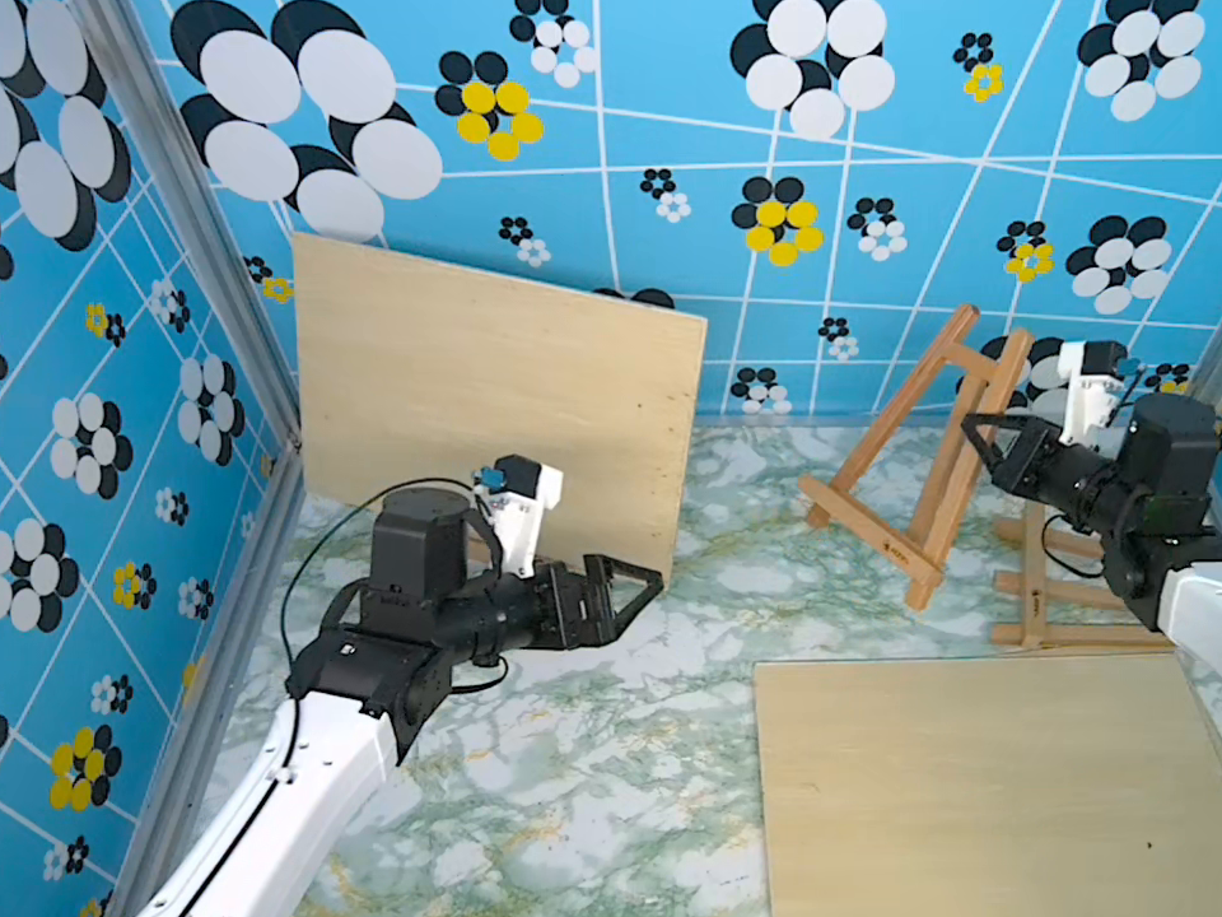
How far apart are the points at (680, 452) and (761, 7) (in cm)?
42.6
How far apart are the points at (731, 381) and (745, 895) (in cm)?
64.2
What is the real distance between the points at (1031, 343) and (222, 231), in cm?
85.6
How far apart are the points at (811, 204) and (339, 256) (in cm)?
50.4
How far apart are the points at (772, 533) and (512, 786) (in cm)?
41.5
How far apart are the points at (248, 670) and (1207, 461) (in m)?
0.936
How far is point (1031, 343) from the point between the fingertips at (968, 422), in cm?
8.9
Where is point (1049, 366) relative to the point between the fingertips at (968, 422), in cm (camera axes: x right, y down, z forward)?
4.8, -4.2, -7.3
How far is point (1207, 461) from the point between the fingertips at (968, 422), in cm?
23.4
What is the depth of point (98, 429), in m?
0.878
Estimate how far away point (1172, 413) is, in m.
0.699
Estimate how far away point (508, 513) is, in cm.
70.7
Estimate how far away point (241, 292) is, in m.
1.081
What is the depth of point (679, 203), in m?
1.035
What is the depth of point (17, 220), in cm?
76.8
